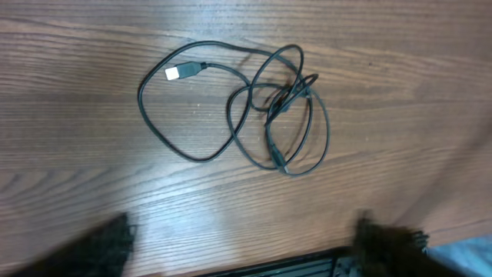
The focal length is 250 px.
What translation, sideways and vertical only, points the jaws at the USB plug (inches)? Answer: left by 2.7, up by 0.7
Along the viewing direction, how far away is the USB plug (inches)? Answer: 11.3
